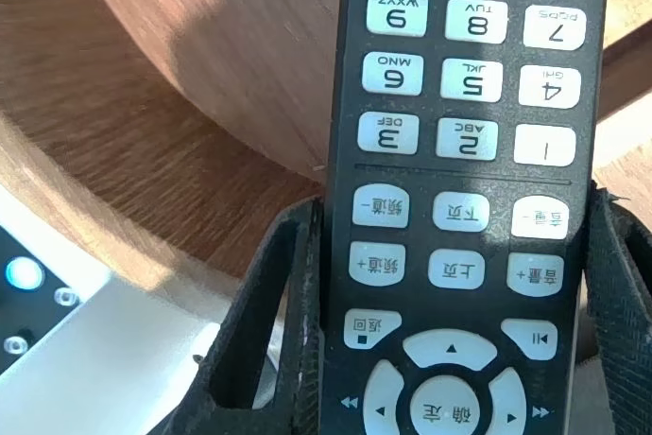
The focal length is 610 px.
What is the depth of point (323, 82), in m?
0.271
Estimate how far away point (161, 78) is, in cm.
27.5
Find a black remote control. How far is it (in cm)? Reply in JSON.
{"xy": [466, 152], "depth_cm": 11.0}
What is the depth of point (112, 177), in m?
0.205
